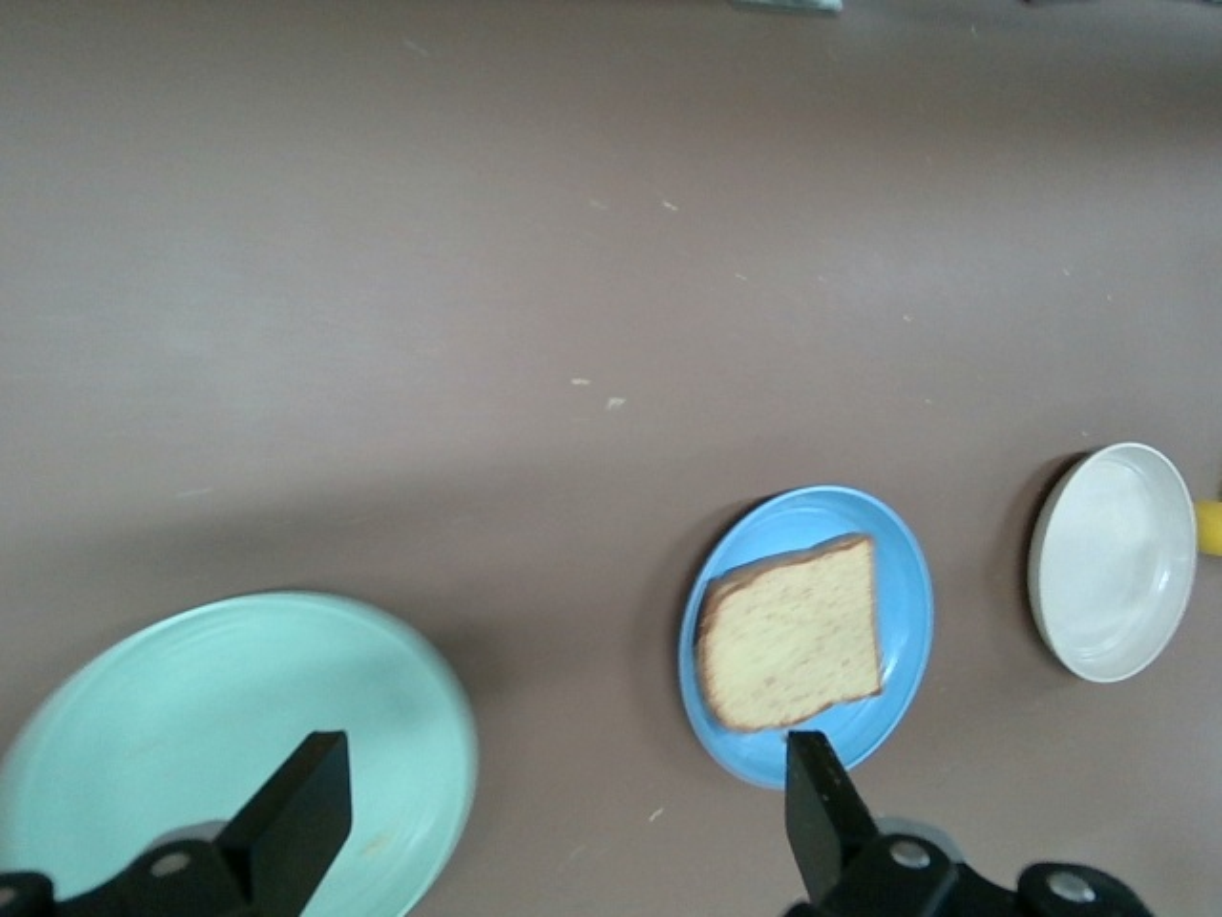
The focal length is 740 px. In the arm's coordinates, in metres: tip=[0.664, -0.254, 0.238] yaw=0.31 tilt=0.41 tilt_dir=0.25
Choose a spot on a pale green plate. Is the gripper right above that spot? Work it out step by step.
Pale green plate: pixel (189, 726)
Where the gripper would land: (409, 540)
Error right in the image ≈ -0.108 m
Error up in the image ≈ -0.078 m
Image right, in the arm's axes = (cos(yaw), sin(yaw)) = (cos(0.31), sin(0.31)) = (0.952, 0.305)
Image up, in the arm's axes = (-sin(yaw), cos(yaw)) = (-0.305, 0.952)
Move = error right × image right + error up × image up = -0.108 × (0.952, 0.305) + (-0.078) × (-0.305, 0.952) = (-0.079, -0.107) m
Target = tip + move = (0.664, -0.254) + (-0.079, -0.107) = (0.585, -0.361) m
Distance to move = √((-0.079)² + (-0.107)²) = 0.133 m
Lined up (within 0.02 m)? 0.133 ≥ 0.02, so no
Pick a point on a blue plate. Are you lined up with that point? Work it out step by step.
Blue plate: pixel (900, 572)
Where the gripper would land: (409, 540)
Error right in the image ≈ 0.322 m
Error up in the image ≈ -0.052 m
Image right, in the arm's axes = (cos(yaw), sin(yaw)) = (cos(0.31), sin(0.31)) = (0.952, 0.305)
Image up, in the arm's axes = (-sin(yaw), cos(yaw)) = (-0.305, 0.952)
Move = error right × image right + error up × image up = 0.322 × (0.952, 0.305) + (-0.052) × (-0.305, 0.952) = (0.322, 0.049) m
Target = tip + move = (0.664, -0.254) + (0.322, 0.049) = (0.986, -0.205) m
Distance to move = √(0.322² + 0.049²) = 0.326 m
Lined up (within 0.02 m)? 0.326 ≥ 0.02, so no
